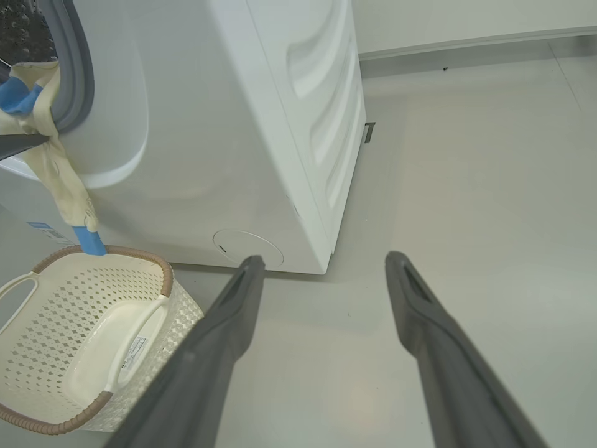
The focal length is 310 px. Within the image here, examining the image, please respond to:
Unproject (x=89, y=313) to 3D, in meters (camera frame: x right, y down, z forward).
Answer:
(-0.350, 0.151, 0.538)

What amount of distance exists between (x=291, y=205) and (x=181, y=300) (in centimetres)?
19.9

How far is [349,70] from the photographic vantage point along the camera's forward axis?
1.695ft

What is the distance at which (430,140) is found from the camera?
24.28 inches

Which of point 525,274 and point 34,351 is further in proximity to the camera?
point 34,351

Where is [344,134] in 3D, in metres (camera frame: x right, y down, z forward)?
(0.076, -0.148, 0.503)

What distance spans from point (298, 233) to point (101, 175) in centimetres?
26.6

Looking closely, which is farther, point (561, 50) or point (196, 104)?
point (561, 50)

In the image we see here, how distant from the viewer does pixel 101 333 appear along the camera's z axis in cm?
53.6

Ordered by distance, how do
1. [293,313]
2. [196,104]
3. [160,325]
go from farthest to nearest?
[293,313] → [160,325] → [196,104]

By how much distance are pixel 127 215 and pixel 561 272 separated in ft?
1.976

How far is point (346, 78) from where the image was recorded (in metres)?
0.505

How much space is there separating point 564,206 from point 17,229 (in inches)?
49.42

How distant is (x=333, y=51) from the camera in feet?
1.414

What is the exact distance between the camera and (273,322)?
45.9 centimetres

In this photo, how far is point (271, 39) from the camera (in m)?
0.270

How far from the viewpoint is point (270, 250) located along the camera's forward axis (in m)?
0.429

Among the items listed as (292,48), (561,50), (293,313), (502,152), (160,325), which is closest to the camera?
(292,48)

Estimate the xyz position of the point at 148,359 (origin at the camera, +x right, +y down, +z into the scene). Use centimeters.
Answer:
(-16.6, 15.1, 35.3)

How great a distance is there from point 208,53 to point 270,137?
3.27 inches

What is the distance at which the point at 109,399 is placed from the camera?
0.309 metres

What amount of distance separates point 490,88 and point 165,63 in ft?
2.390

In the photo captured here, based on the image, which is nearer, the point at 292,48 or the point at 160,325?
the point at 292,48
